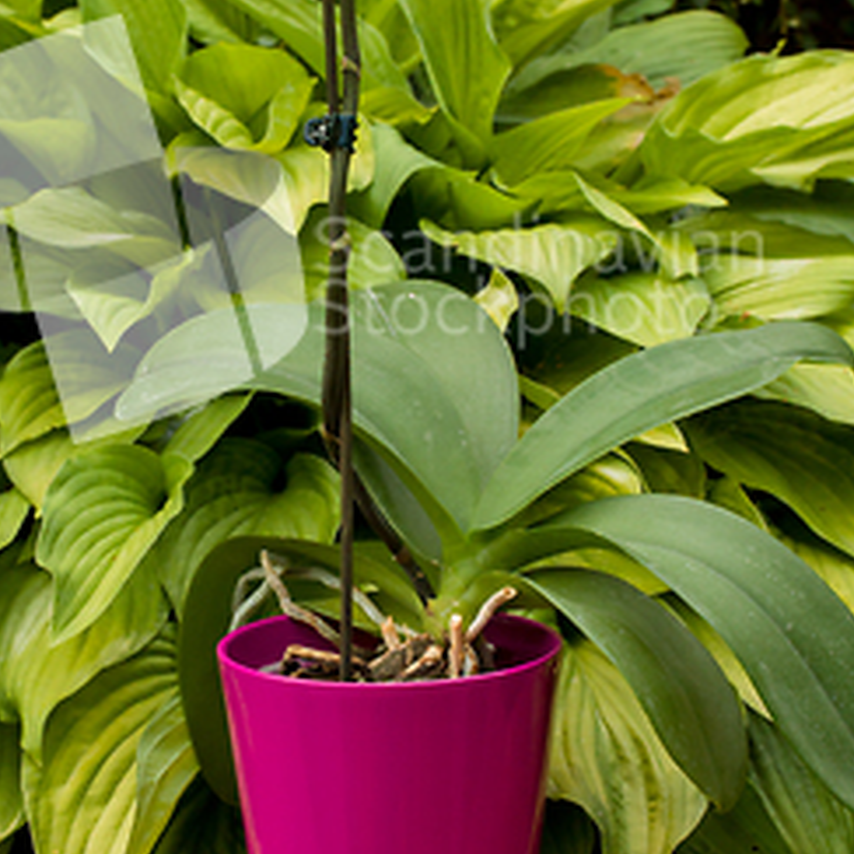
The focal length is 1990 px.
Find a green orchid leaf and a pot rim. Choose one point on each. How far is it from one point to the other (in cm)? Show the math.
Green orchid leaf: at (645, 404), depth ≈ 84.2 cm
Pot rim: at (393, 684), depth ≈ 77.4 cm
Difference in the image plane ≈ 15.1 cm
Depth difference = 84.2 - 77.4 = 6.8 cm
Distance = √(difference in the image plane² + depth difference²) = √(15.1² + 6.8²) = 16.6 cm
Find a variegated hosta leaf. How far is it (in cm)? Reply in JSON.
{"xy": [106, 782], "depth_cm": 93.6}
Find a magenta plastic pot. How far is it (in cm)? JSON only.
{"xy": [393, 845], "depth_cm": 78.0}
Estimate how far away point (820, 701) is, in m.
0.774
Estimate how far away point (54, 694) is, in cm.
92.4
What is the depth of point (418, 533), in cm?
86.9
